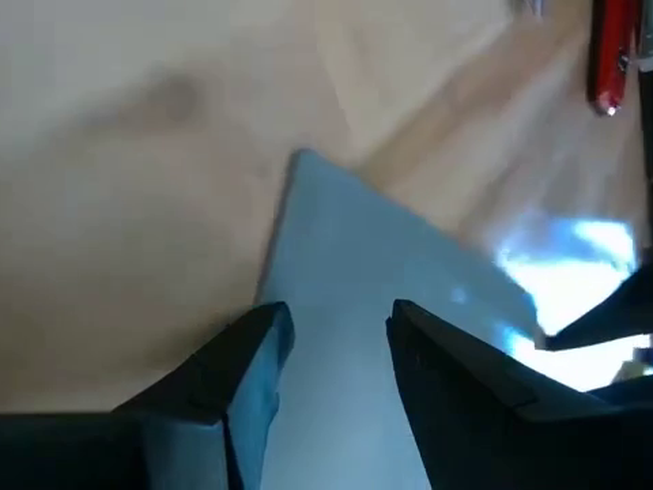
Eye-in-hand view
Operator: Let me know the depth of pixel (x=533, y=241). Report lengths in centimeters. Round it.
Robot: I'd say 23 centimeters.
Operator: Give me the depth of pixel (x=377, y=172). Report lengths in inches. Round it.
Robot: Its depth is about 5 inches.
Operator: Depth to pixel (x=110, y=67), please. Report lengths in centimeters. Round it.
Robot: Pixel (x=110, y=67) sits about 8 centimeters away.
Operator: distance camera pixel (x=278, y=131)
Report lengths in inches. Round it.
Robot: Roughly 4 inches from the viewpoint.
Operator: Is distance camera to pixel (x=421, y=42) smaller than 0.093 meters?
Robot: No.
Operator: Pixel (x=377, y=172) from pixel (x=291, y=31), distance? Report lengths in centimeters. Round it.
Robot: That's roughly 5 centimeters.
